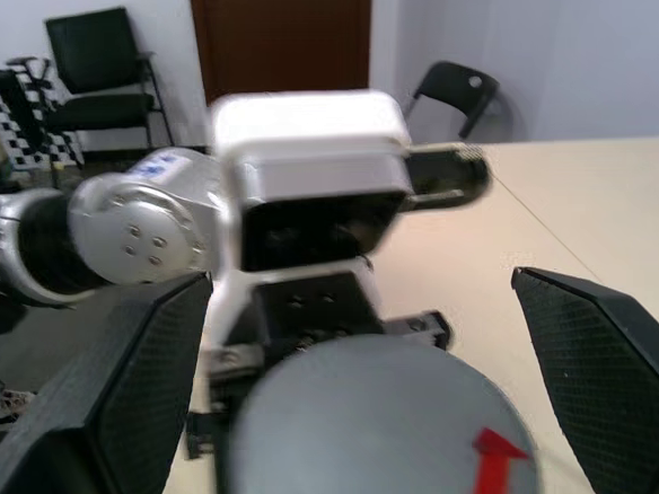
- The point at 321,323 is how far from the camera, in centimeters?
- roughly 12.5 cm
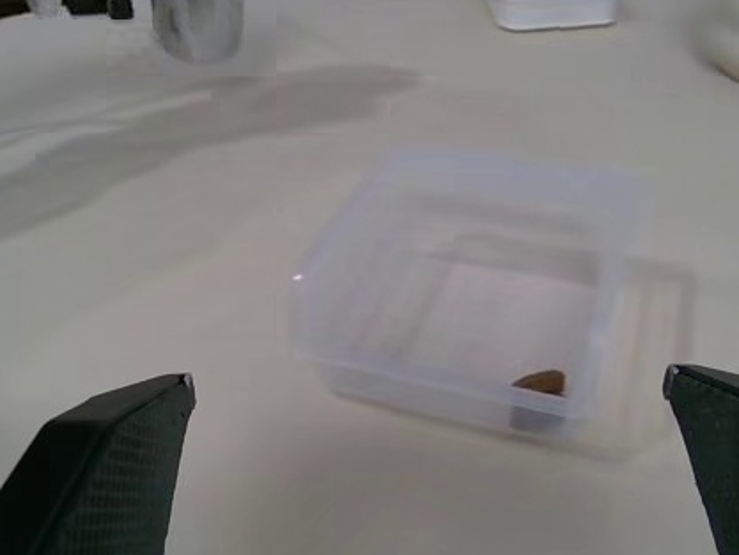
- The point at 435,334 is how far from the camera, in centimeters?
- roughly 26.0 cm
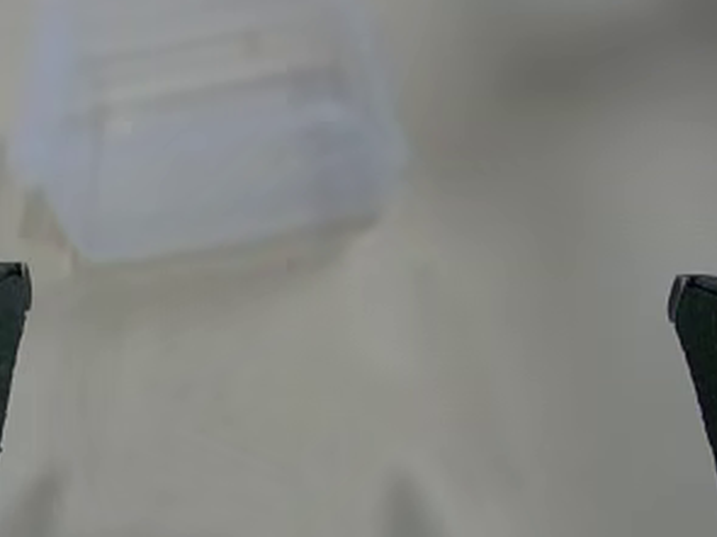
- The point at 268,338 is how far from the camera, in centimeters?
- roughly 24.1 cm
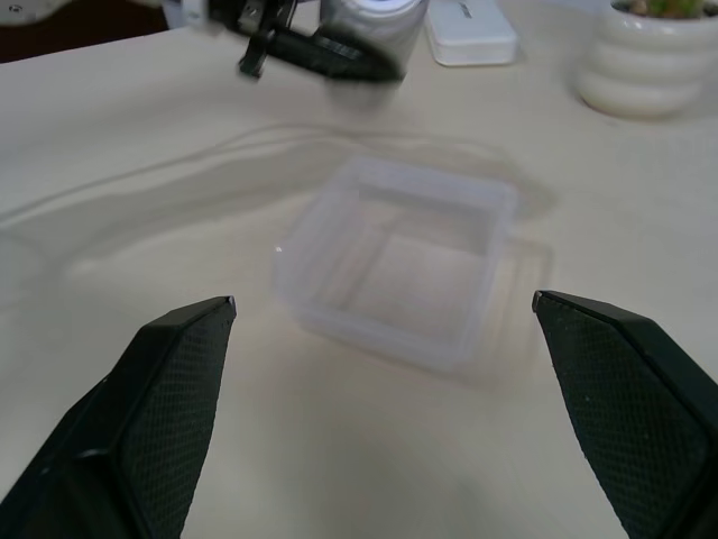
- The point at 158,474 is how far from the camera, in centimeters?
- roughly 6.3 cm
